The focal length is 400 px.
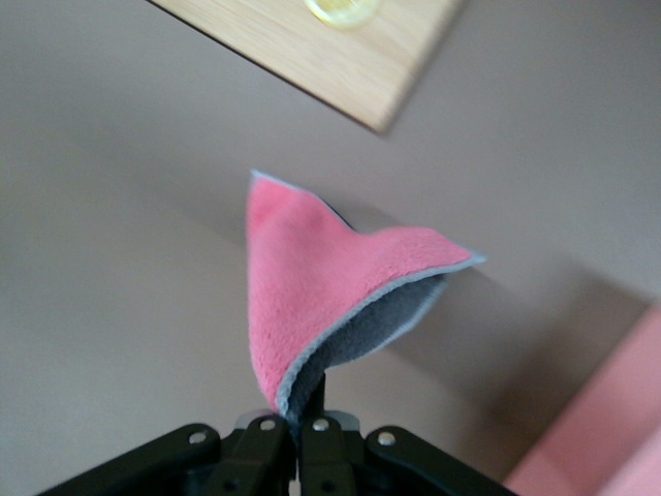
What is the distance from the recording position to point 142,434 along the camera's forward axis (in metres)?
0.445

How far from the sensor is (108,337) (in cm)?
43.3

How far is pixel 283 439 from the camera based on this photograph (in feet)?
0.369

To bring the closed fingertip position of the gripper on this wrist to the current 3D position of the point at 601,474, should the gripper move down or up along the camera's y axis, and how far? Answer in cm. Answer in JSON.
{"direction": "down", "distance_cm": 9.2}

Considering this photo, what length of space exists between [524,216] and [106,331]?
0.434 metres

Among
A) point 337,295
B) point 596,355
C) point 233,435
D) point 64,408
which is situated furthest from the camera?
point 64,408

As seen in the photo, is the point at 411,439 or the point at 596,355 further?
the point at 596,355

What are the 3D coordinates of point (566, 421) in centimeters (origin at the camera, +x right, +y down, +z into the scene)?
(19.9, 14.6, 33.7)

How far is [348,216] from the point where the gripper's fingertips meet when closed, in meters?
0.220

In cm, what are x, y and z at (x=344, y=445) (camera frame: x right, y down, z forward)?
(0.3, 5.4, 10.9)

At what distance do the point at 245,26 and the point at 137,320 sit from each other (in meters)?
0.309

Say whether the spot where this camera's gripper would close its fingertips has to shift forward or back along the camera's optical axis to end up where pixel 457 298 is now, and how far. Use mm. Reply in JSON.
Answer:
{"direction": "forward", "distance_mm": 192}

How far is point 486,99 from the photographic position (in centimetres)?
32.6

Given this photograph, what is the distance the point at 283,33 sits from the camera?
1.106ft

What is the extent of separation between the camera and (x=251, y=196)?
0.370m

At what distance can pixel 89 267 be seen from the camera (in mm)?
424

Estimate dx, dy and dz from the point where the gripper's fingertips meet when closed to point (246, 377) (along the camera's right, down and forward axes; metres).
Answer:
(-0.078, 0.071, 0.245)

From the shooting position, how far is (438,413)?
14.76 inches

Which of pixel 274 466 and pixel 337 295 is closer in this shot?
pixel 274 466

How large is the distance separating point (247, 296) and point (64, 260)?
212 mm

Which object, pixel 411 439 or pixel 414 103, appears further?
pixel 414 103

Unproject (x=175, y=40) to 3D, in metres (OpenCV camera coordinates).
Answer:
(-0.147, -0.194, 0.368)

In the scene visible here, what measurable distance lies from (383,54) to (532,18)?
118mm

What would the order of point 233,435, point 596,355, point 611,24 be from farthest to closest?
point 596,355 > point 611,24 > point 233,435

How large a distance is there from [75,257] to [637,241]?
0.534 m

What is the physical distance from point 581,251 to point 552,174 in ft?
0.228

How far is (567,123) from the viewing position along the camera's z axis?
31.7 centimetres
